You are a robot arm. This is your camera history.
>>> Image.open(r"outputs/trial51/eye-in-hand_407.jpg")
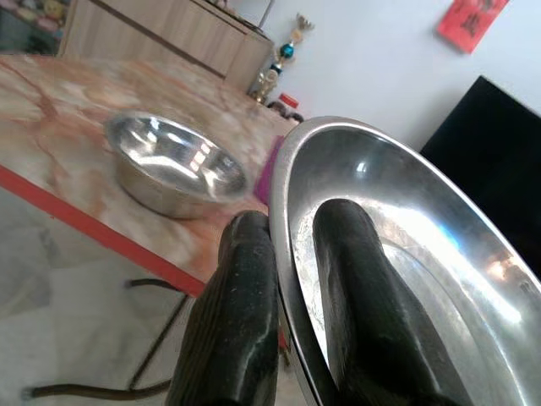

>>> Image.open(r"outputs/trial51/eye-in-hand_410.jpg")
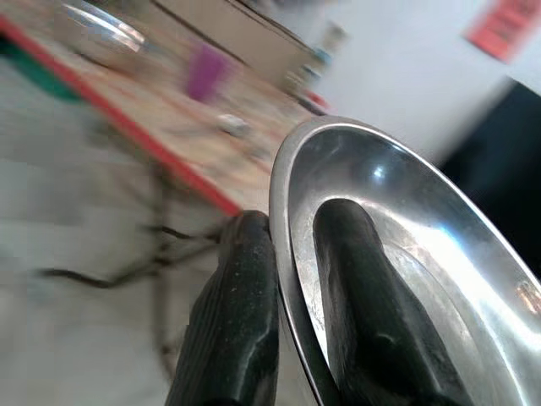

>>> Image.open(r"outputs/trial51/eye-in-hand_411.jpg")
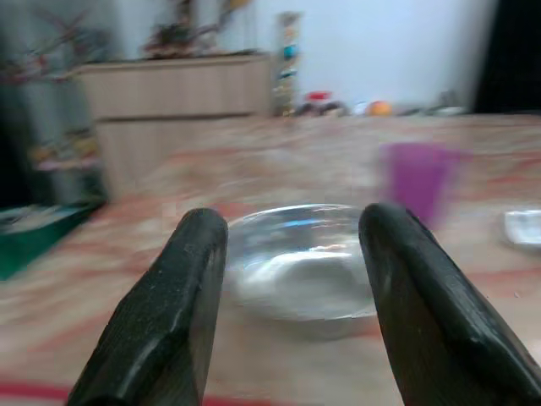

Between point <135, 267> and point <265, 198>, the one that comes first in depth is point <135, 267>.
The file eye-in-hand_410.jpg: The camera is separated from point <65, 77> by 43.0 cm.
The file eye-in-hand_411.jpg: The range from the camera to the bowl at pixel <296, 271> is 27.0 cm.
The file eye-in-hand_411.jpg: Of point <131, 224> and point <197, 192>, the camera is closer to point <131, 224>.
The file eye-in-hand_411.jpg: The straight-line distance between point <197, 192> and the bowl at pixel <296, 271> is 23.7 cm.
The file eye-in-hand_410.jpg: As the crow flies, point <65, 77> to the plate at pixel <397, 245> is 44.9 cm.
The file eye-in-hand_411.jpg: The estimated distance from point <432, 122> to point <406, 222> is 86.1 cm.
